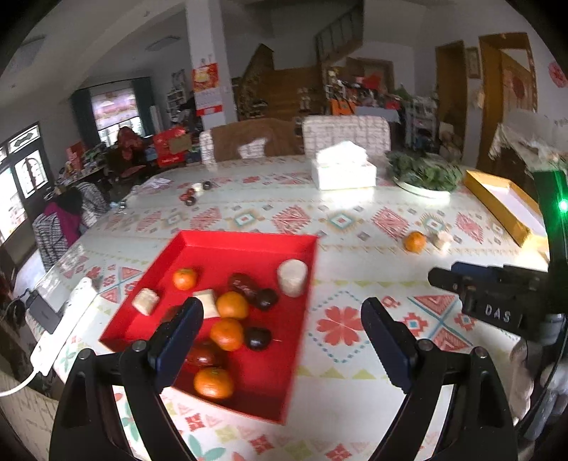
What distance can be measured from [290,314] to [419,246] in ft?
0.69

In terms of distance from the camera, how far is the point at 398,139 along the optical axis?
10.793 ft

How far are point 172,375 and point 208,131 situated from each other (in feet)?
3.59

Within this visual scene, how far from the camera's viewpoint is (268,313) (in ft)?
0.79

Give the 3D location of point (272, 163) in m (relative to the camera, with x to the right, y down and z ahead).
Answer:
(-0.033, -0.253, 0.697)

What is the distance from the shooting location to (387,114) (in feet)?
7.40

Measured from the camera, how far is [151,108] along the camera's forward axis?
4.66 m

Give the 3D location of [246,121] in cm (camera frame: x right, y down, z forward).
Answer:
(-16.7, -54.5, 89.3)

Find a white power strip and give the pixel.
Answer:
[60, 326]

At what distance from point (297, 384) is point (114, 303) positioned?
308mm

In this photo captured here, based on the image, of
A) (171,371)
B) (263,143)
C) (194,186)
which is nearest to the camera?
(171,371)

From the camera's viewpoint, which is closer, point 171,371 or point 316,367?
point 171,371

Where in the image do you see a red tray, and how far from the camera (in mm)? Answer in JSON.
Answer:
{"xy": [245, 241], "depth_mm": 325}

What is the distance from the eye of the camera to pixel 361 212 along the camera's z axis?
0.40m

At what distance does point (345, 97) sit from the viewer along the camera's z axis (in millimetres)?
2328

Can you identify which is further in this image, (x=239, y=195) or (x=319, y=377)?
(x=239, y=195)

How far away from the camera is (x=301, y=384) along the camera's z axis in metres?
0.17

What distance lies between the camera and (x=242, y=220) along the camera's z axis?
41.9cm

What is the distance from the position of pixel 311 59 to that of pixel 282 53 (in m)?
0.61
